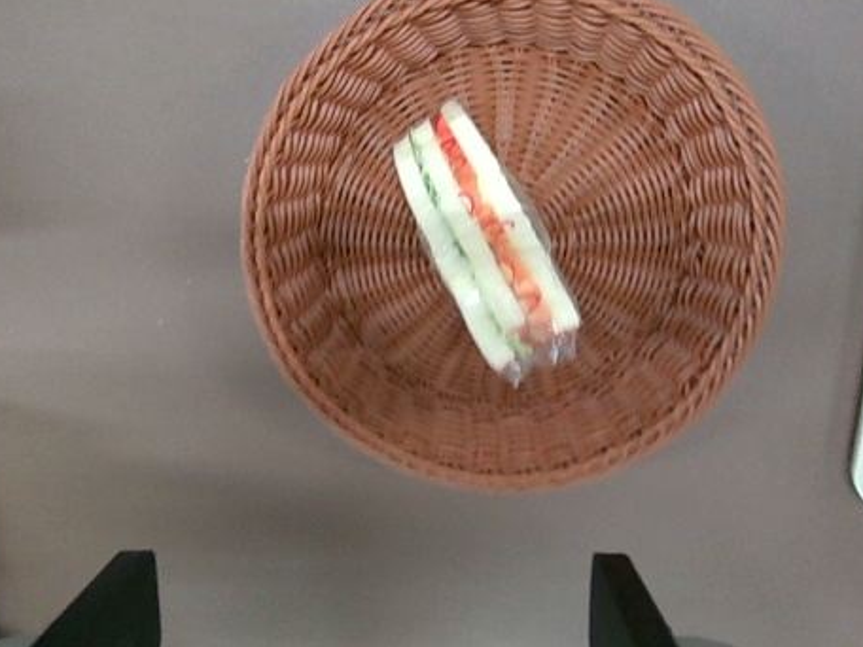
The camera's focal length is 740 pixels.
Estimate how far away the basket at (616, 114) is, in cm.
39.5
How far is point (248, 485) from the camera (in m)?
0.52
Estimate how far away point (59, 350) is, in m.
0.50
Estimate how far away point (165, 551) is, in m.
0.54
